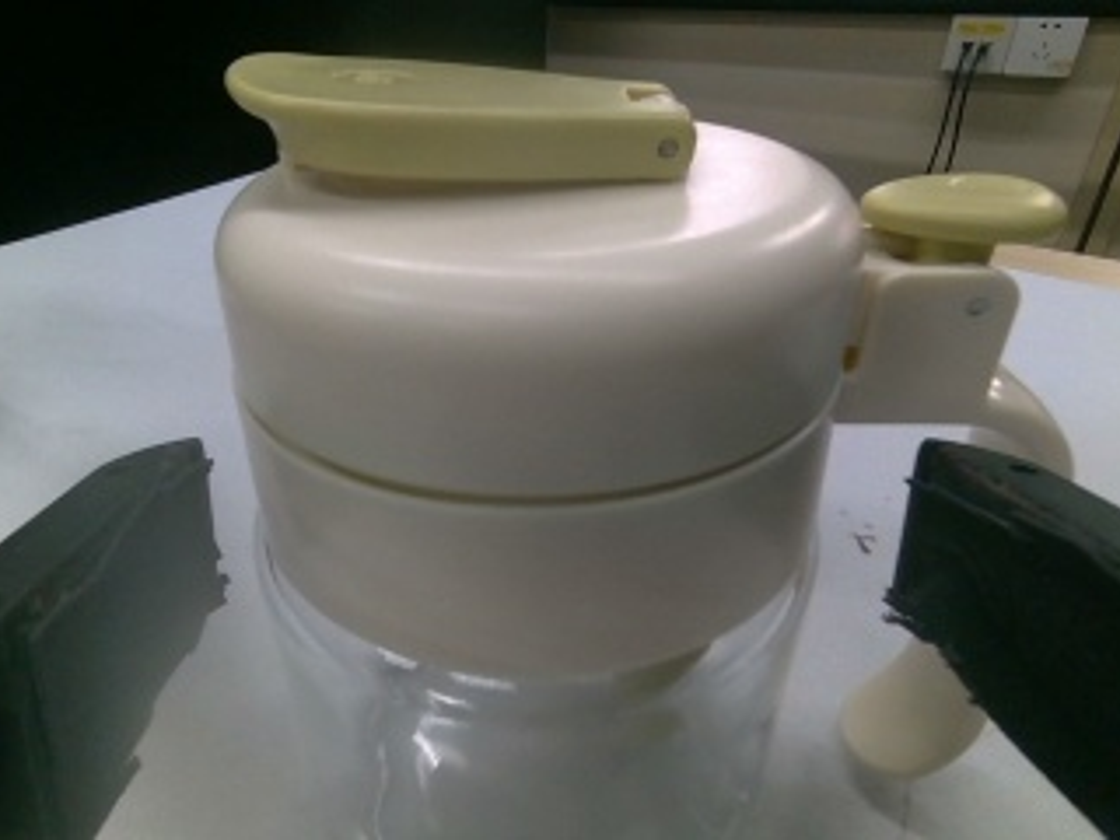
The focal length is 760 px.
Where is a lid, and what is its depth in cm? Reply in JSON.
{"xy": [519, 337], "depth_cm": 6.7}
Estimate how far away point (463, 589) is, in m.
0.08
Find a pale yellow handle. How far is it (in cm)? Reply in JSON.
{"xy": [376, 117], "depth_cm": 7.8}
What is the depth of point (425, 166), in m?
0.08
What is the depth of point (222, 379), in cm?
29.3
